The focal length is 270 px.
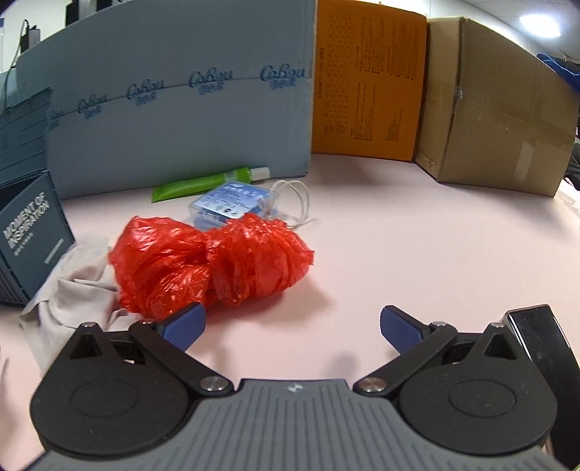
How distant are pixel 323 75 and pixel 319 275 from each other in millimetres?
346

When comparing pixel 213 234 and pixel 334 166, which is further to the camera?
pixel 334 166

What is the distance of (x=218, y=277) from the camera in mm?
162

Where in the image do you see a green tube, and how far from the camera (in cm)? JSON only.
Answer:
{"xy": [203, 183], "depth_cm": 32.9}

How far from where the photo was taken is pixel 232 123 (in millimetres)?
313

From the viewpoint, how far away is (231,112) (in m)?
0.305

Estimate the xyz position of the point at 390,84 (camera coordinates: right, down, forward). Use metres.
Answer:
(0.166, -0.266, 0.384)

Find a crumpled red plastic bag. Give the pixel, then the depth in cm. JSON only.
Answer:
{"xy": [210, 261], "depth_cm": 15.3}

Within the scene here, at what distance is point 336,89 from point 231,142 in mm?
210

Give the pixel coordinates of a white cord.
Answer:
(297,198)

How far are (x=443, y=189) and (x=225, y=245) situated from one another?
360mm

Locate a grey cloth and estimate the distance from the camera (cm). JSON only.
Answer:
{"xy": [76, 286], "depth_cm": 15.8}

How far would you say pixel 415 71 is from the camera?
363mm

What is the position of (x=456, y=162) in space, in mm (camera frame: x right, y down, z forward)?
(264, -127, 368)

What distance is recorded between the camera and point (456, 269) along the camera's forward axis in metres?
0.225

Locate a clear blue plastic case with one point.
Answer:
(232, 207)

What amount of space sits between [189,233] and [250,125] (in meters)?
0.217

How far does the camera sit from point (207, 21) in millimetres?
230

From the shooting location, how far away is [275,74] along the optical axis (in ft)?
0.929

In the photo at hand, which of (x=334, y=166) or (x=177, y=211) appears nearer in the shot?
(x=177, y=211)

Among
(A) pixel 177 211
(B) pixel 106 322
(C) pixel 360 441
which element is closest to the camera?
(C) pixel 360 441

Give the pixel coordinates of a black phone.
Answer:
(540, 337)

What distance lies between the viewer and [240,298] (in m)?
0.175
